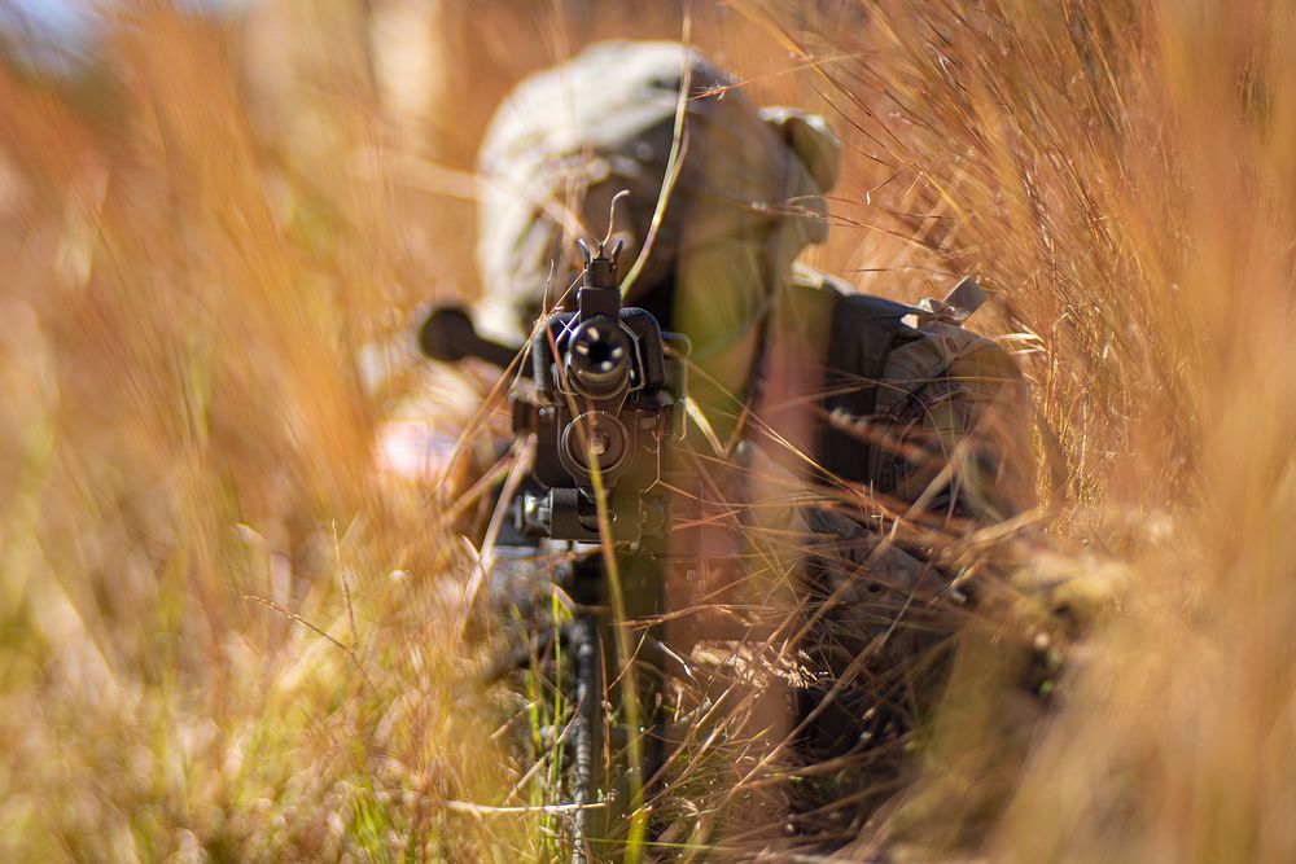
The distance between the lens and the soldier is 109.8 cm.
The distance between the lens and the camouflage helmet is 105.9 cm.
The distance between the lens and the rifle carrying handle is 99.7 cm.
